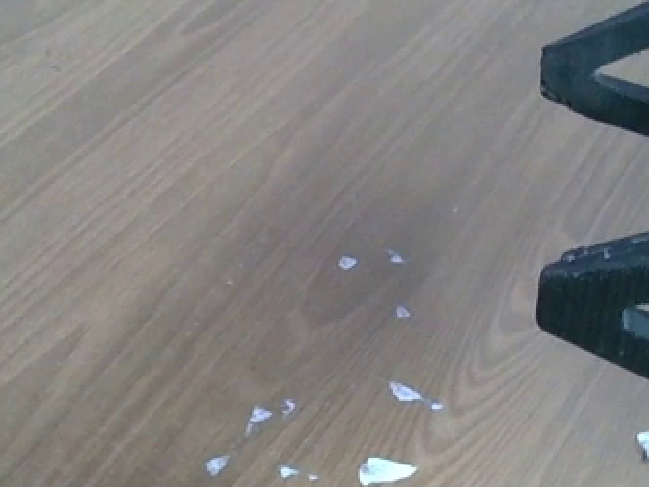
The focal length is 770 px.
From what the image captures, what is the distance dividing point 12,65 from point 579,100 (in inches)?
9.76

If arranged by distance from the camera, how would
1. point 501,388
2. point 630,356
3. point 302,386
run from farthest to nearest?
point 501,388
point 302,386
point 630,356

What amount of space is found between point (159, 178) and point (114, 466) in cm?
12.8

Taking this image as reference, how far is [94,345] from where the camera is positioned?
0.933 ft

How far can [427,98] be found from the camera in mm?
395

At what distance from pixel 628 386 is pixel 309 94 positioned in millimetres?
197

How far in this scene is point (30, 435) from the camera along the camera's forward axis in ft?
0.855

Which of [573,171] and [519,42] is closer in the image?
[573,171]

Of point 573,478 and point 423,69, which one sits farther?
point 423,69

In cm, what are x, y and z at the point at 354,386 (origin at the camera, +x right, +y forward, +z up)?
(1.2, 29.9, -5.6)

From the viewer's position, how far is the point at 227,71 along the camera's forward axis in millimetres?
375

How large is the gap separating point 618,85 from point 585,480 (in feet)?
0.523

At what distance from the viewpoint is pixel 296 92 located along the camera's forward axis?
1.238 feet

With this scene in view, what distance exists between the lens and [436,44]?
16.48 inches

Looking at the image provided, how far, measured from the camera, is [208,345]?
0.295 metres

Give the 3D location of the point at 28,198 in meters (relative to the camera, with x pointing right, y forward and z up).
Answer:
(-0.121, 0.313, 0.018)

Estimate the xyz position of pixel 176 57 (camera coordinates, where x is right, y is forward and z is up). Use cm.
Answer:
(-7.0, 37.3, 8.7)

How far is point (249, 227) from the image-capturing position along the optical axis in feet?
1.080

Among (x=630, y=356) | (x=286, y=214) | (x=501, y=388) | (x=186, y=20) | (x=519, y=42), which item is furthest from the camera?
(x=519, y=42)

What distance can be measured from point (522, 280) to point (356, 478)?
12.4cm

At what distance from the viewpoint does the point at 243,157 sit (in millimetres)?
349

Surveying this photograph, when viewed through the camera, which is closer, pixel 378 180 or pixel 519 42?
pixel 378 180

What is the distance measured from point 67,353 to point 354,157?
159mm
